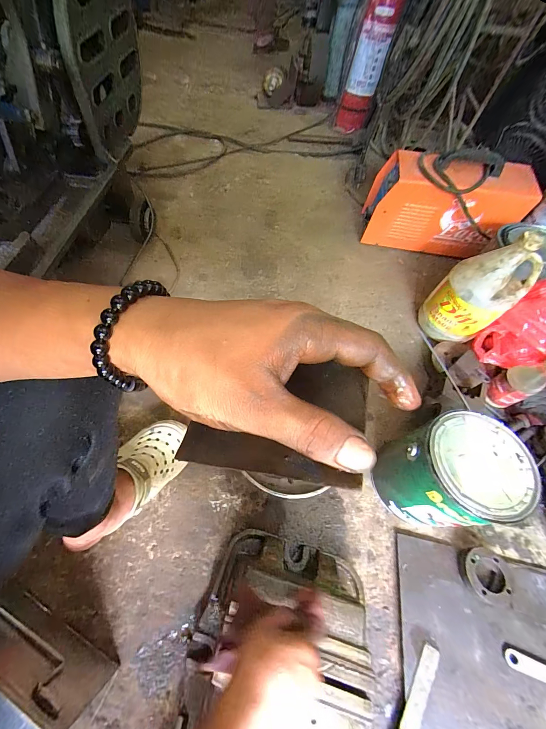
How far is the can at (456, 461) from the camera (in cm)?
55.1
